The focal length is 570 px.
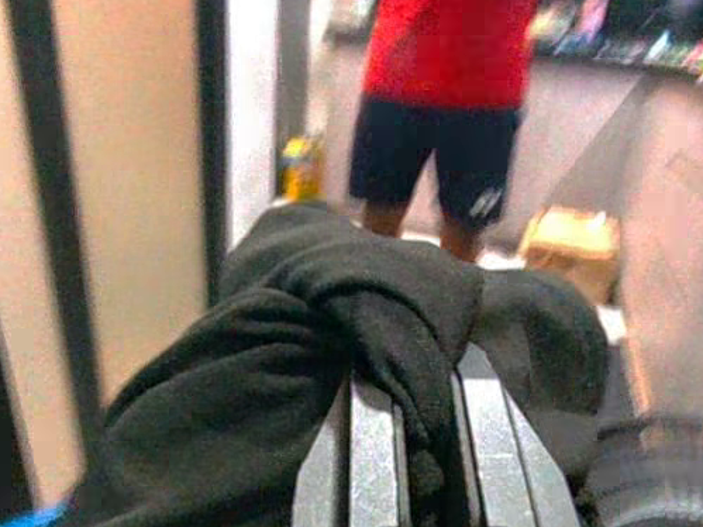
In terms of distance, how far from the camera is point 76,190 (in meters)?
0.814

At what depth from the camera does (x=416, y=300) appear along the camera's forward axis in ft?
0.308

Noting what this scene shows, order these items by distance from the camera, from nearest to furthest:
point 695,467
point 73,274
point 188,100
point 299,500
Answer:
point 299,500 → point 695,467 → point 73,274 → point 188,100

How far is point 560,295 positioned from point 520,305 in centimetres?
1.8

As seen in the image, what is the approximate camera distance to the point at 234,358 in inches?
4.14

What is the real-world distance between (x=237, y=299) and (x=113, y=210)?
844 millimetres

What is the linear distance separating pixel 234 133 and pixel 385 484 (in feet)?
3.654

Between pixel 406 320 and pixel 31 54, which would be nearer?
pixel 406 320

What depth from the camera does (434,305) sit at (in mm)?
96

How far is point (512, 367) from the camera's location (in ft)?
0.365

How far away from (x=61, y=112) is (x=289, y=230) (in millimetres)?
759

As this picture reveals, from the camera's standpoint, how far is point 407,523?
0.068 m

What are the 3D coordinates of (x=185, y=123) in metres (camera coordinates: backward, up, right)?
(-0.985, 0.241, -0.286)

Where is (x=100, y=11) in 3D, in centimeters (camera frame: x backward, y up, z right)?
(-79.6, 34.9, -34.9)

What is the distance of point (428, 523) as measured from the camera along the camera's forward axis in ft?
0.262

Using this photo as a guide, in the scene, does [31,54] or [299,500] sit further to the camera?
[31,54]

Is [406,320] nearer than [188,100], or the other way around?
[406,320]

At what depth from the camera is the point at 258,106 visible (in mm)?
1180

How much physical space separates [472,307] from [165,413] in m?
0.062

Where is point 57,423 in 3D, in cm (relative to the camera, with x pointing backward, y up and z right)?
(-85.6, -24.3, -44.8)

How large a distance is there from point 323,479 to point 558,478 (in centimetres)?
3.1

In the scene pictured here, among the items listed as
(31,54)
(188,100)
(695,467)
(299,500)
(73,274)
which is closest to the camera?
(299,500)

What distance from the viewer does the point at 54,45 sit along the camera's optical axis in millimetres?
737
